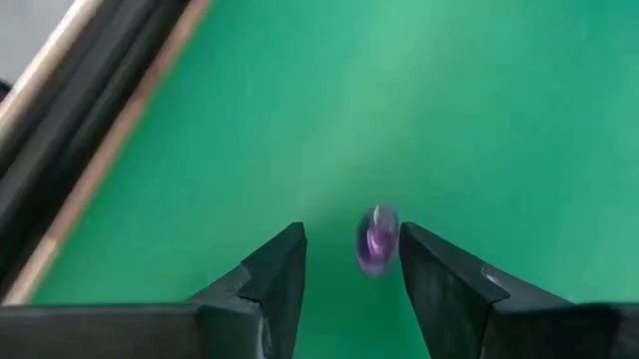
Please report the distance between the fingertips and the thin purple trinket at pixel x=377, y=229. Report lengths in centimetres. Leave out the unit.
1.0

